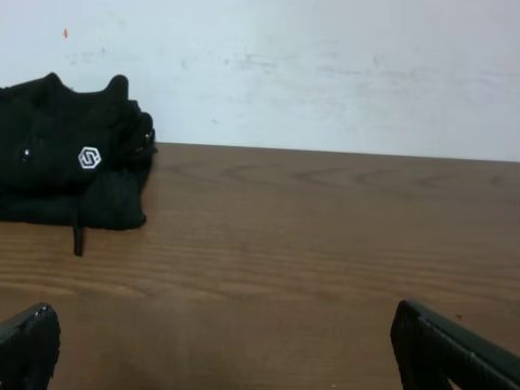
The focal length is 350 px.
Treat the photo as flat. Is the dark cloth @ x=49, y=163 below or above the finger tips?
Above.
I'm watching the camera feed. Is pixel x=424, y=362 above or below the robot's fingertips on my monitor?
Below.
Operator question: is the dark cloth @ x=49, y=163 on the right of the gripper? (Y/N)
N.
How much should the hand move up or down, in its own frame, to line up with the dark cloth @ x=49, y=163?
5.0 cm down.
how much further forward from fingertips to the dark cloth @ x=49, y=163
25.1 cm forward.
